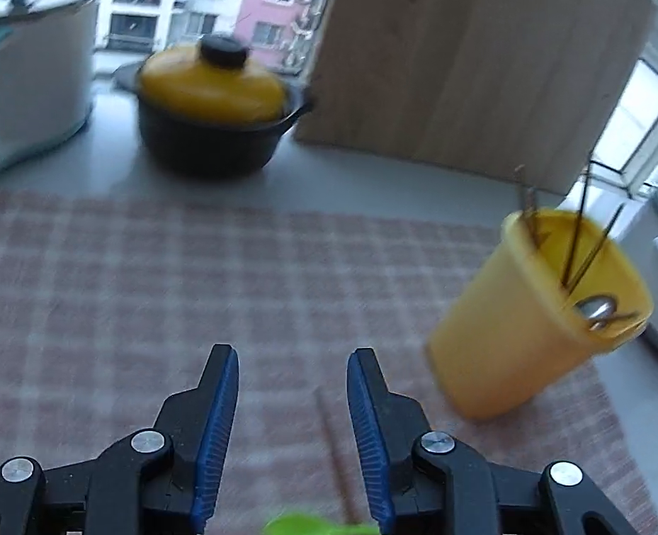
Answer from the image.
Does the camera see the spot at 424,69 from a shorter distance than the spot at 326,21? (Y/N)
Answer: N
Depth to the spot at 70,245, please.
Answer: around 30.0 cm
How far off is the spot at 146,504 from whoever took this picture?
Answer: around 6.3 cm
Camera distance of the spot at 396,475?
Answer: around 7.5 cm
